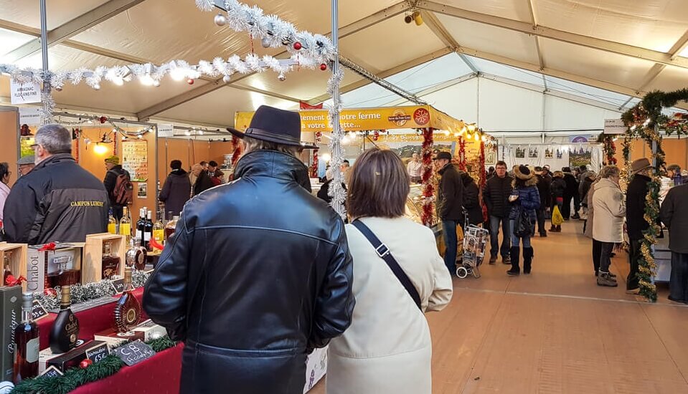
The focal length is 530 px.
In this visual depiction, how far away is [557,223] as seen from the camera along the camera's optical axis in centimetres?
1249

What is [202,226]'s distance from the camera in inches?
58.9

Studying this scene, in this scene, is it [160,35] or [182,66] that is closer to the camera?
[182,66]

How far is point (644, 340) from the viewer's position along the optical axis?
15.1 feet

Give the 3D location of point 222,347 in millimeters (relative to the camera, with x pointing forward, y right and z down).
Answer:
(1518, -347, 433)

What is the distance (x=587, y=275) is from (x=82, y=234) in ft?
21.9

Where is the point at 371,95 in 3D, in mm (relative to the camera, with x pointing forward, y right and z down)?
(16422, 867, -3147)

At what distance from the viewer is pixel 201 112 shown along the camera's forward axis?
12336 millimetres

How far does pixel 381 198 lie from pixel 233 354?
725 mm

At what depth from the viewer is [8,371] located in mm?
1748

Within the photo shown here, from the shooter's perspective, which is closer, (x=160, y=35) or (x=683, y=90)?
(x=683, y=90)

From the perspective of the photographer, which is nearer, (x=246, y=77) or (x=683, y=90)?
(x=683, y=90)

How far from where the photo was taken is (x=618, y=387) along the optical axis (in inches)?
142

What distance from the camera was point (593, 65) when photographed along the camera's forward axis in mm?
10898

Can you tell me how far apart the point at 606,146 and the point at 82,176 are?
9574mm

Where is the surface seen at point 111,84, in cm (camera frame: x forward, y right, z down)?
(938, -412, -200)

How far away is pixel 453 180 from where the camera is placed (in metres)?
7.08

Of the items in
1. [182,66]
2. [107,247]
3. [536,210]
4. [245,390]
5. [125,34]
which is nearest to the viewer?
[245,390]

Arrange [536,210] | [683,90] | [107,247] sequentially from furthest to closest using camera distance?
[536,210] > [683,90] > [107,247]

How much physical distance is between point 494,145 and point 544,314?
1160 cm

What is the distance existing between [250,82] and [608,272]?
7.69 m

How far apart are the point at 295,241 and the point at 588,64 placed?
436 inches

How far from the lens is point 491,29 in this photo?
1037 cm
